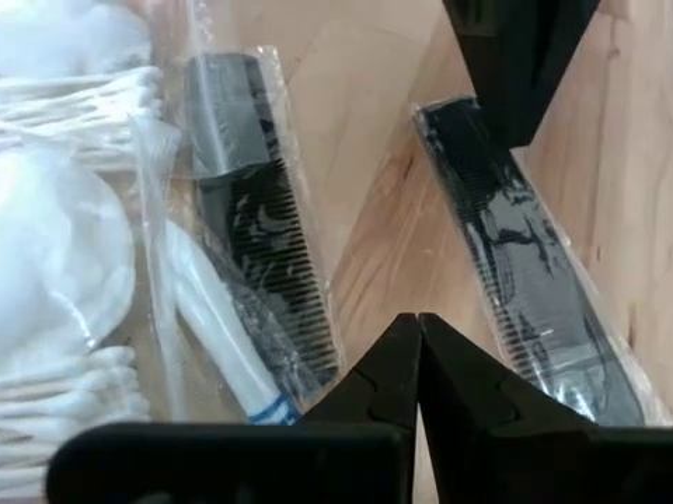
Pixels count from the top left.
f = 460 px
Before grasping, in my camera's picture, do I need to go up or down to point straight at the thin black comb at x=553, y=338?
down
How far must I push the gripper forward so the fingertips line up with the thin black comb at x=553, y=338, in mm? Number only.
24
In image terms, is the thin black comb at x=553, y=338 left of the end effector? Write 1 for yes and 0 for no.
0
